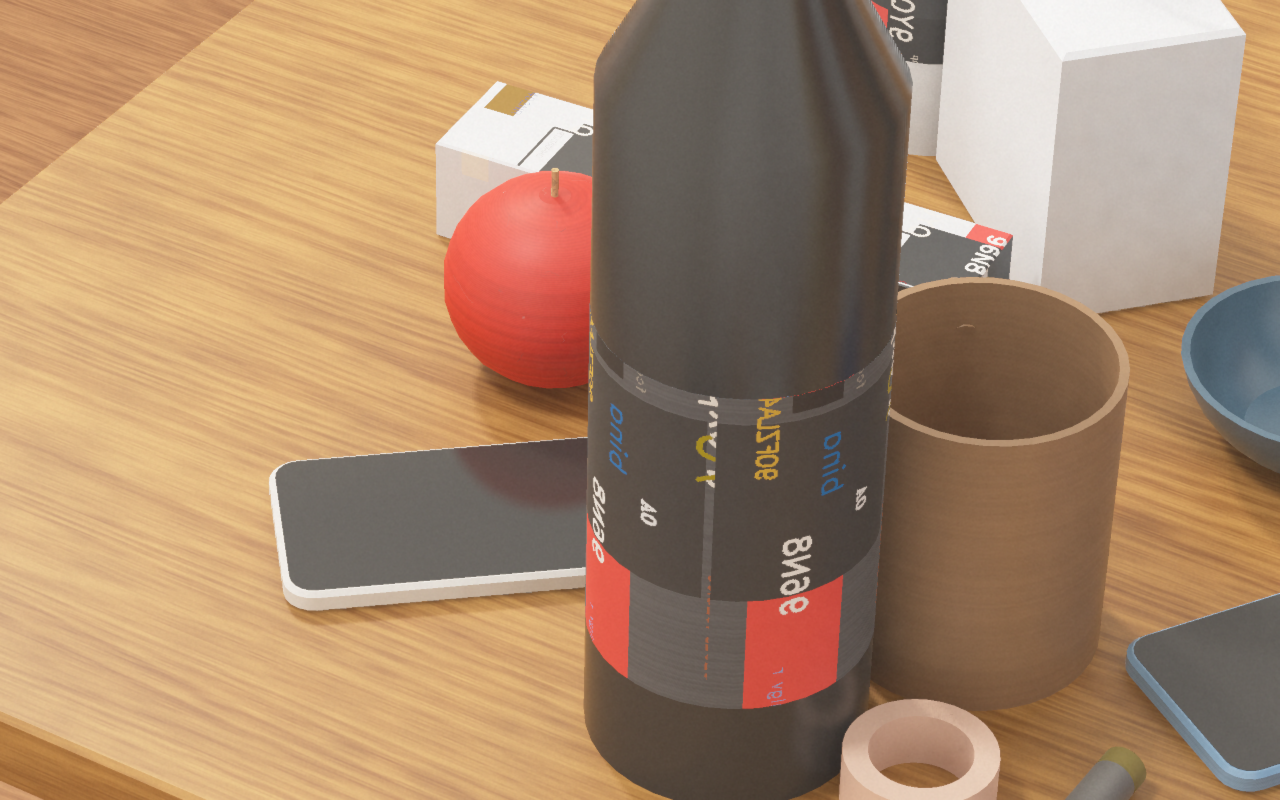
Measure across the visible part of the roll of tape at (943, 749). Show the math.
Physical span ≈ 4.7 cm
Edges: (842, 749), (999, 749)
Apparent span = 999 − 842 = 157 px
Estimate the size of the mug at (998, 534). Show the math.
Physical span ≈ 13.3 cm
Edges: (986, 710), (1017, 281)
Apparent span = √((1017 − 986)² + (710 − 281)²) = 430 px
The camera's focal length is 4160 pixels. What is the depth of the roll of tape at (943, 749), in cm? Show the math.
Depth = focal length × physical span / apparent span = 4160 × 4.7 / 157 = 124.5 cm
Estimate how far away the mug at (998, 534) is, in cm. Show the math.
Depth = focal length × physical span / apparent span = 4160 × 13.3 / 430 = 128.7 cm
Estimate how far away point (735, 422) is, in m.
1.164
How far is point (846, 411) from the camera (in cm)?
117.5
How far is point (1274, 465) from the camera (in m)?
1.364
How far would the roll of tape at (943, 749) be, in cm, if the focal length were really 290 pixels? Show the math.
Depth = focal length × physical span / apparent span = 290 × 4.7 / 157 = 8.7 cm
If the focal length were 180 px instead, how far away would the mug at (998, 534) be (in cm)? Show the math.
Depth = focal length × physical span / apparent span = 180 × 13.3 / 430 = 5.6 cm
